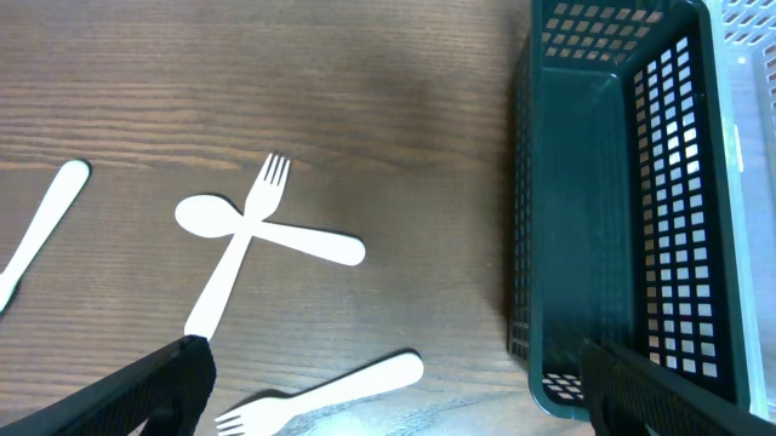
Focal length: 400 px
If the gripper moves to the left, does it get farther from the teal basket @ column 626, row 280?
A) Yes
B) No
A) Yes
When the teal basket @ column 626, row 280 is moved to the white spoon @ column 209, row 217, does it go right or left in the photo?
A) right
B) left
B) left
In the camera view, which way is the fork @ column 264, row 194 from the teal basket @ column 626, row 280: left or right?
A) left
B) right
A) left
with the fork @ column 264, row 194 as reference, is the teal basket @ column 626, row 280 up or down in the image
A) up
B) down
B) down
